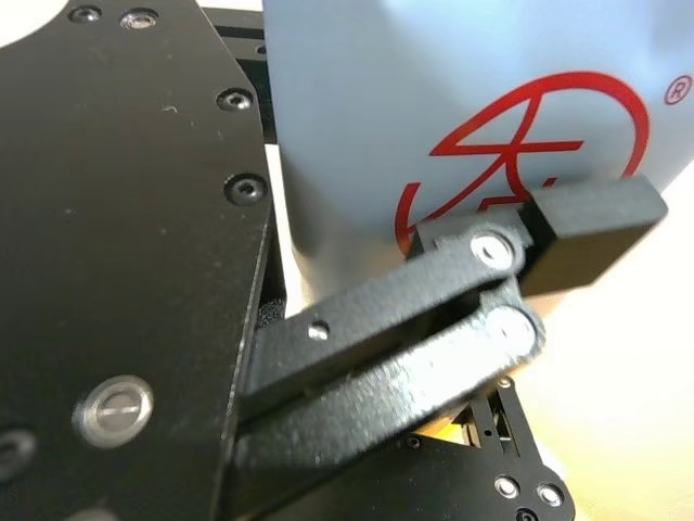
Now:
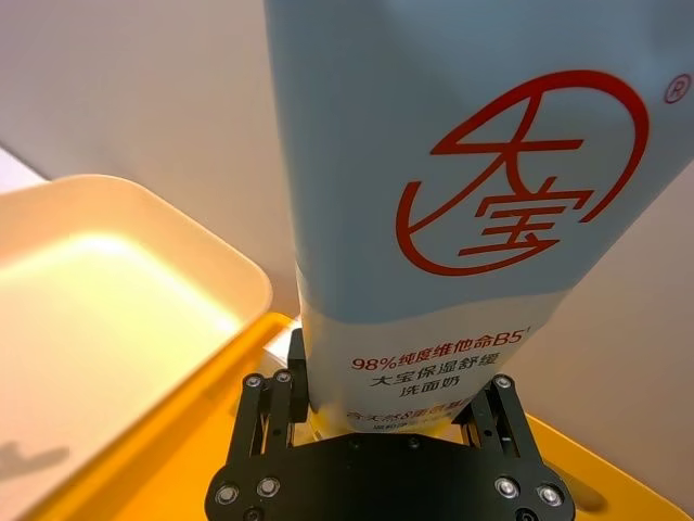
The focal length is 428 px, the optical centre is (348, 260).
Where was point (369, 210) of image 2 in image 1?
moved
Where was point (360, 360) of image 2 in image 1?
moved
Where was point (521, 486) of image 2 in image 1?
on the gripper
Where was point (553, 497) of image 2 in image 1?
on the gripper
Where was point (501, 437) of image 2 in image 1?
on the gripper
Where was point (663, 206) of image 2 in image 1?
out of view
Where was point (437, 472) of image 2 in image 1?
on the gripper
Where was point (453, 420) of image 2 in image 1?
on the gripper
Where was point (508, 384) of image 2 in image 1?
on the gripper
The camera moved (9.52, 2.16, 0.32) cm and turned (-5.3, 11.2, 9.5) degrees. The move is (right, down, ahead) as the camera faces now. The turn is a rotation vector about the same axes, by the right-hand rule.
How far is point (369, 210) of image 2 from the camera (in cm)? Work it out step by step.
Same point in image 1: it moved, so can't triangulate
Depth by eye ≈ 6.1 cm
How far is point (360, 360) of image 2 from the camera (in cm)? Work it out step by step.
Same point in image 1: it moved, so can't triangulate
Depth by eye ≈ 9.3 cm
